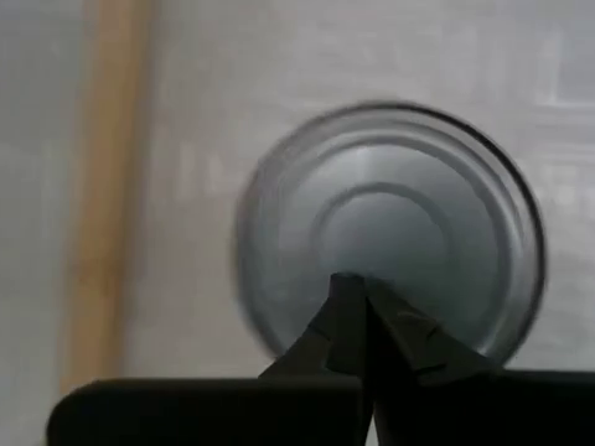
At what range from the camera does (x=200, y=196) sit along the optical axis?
12.8 centimetres

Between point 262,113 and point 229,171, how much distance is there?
2.0 centimetres

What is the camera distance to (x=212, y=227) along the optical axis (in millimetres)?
128

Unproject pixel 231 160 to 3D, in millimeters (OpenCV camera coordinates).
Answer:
(-20, -19, 125)

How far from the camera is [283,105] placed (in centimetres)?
12.0

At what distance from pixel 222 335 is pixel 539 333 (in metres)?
0.094

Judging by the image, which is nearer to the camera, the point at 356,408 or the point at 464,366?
the point at 356,408

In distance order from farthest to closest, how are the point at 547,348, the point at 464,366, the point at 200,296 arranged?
the point at 200,296, the point at 547,348, the point at 464,366

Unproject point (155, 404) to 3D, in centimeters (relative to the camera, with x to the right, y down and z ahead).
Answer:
(-1.2, 1.6, 3.6)

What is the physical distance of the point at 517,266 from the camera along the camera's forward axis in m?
0.105

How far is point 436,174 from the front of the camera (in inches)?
4.23

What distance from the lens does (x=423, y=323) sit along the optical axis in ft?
0.247

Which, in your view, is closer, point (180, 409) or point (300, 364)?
point (180, 409)

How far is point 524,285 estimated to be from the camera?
4.15 inches

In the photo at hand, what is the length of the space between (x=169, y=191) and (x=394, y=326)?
8.7 centimetres

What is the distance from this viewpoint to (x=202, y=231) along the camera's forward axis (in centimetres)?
12.8

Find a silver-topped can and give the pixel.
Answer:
[389, 236]
